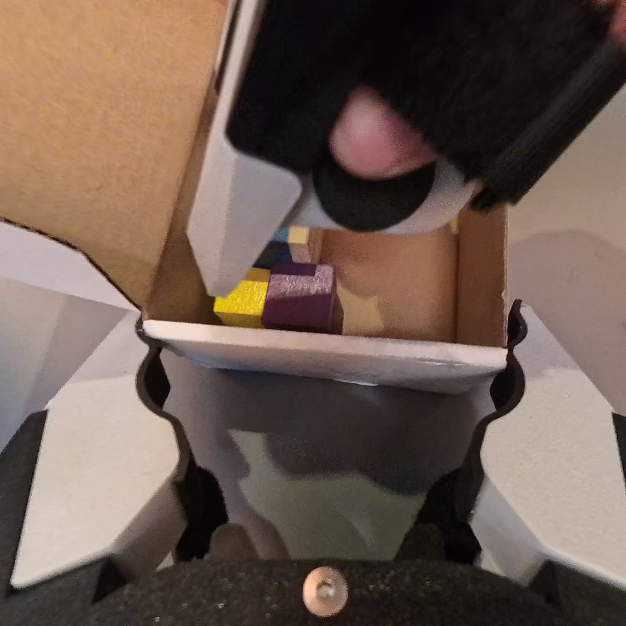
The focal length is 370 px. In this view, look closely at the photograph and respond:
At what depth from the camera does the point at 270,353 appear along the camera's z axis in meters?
0.11

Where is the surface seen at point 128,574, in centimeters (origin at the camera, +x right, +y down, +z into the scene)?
(-3.0, 4.3, 6.0)

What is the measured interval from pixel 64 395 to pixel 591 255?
0.20 meters

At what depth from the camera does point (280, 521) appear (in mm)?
135

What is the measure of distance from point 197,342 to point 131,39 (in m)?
0.10

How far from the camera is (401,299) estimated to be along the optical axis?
0.16 metres

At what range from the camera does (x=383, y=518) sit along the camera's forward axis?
0.431ft

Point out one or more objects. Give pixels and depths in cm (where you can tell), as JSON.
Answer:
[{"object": "purple cube", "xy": [301, 298], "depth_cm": 13.7}, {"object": "open cardboard mailer box", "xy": [320, 353], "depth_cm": 10.3}, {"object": "yellow cube", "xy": [241, 298]}]

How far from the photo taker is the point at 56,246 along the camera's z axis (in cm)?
9.0

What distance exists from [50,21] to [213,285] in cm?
9.2

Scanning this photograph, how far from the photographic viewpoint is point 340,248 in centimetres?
17.1

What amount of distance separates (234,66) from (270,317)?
85mm

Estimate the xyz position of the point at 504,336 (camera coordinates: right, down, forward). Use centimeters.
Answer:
(5.3, 0.7, 9.9)

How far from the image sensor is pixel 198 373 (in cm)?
15.9

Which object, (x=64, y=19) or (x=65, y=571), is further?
(x=64, y=19)

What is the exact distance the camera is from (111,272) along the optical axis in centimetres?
11.1
